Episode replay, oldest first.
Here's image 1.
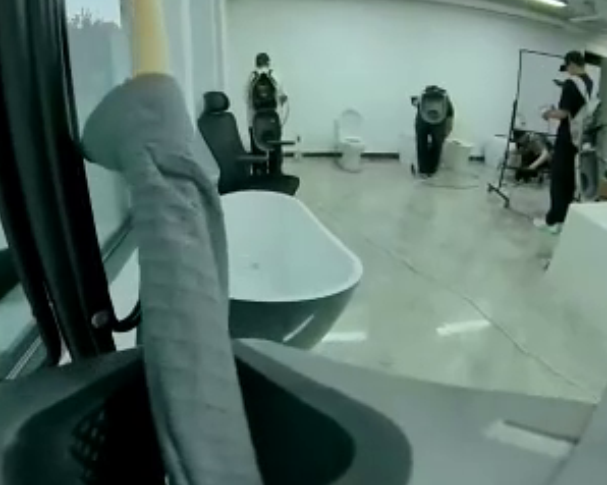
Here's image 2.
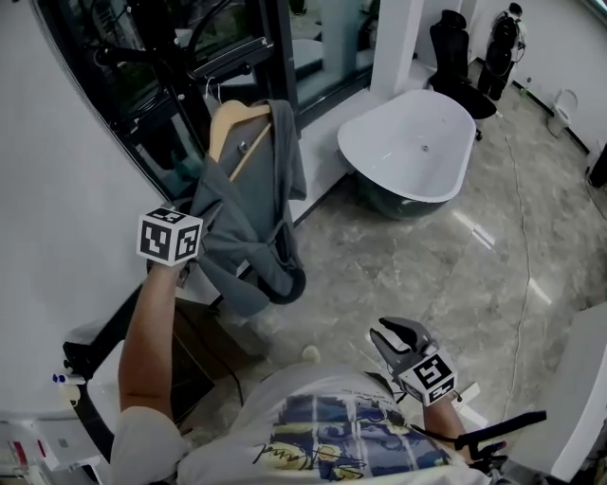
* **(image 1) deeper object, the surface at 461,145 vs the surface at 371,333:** The surface at 461,145
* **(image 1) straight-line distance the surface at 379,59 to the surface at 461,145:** 1.64 m
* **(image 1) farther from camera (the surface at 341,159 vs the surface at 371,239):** The surface at 341,159
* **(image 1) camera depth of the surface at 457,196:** 3.56 m
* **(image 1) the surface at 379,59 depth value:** 3.93 m
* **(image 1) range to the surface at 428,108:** 3.83 m
